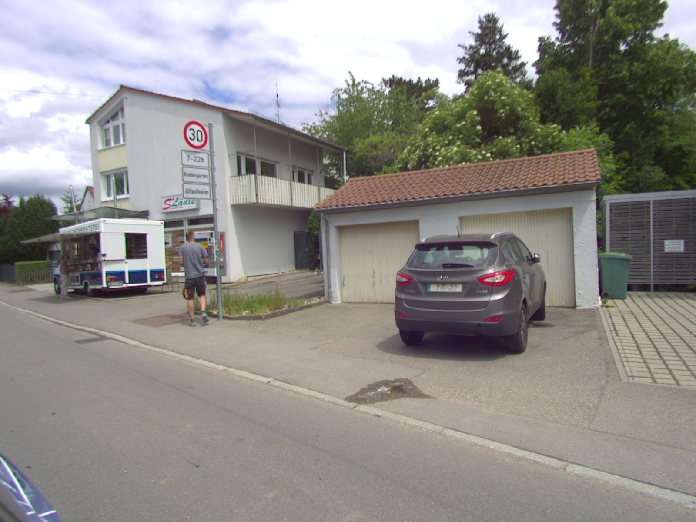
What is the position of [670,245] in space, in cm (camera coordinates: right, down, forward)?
(818, -38, 1083)

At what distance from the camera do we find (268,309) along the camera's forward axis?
1003 cm

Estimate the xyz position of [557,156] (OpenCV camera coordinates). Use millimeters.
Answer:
(5209, -2516, 10694)

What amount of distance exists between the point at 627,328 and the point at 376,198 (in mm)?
6193

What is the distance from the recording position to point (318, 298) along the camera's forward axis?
1200 centimetres

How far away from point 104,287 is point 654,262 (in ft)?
55.8

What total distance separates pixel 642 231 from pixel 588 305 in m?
3.91

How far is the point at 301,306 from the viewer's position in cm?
1069

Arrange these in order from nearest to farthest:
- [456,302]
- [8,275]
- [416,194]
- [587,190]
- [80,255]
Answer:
[456,302] → [587,190] → [416,194] → [80,255] → [8,275]

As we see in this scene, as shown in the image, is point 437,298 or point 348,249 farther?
point 348,249

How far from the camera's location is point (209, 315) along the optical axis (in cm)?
895

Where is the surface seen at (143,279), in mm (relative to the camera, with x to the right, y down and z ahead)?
(-7676, 676, 16452)

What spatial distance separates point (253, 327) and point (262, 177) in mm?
12011

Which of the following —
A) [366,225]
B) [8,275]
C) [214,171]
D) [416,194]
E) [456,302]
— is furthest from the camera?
[8,275]

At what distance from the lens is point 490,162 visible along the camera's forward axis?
11.5 meters

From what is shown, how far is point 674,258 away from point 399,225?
764 cm

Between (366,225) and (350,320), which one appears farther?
(366,225)

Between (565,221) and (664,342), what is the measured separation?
370cm

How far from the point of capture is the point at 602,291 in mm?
8689

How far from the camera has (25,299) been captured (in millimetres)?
18490

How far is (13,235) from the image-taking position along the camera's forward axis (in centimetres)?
3189

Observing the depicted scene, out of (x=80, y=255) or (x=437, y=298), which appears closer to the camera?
(x=437, y=298)

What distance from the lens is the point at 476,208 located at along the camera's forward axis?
32.0 ft
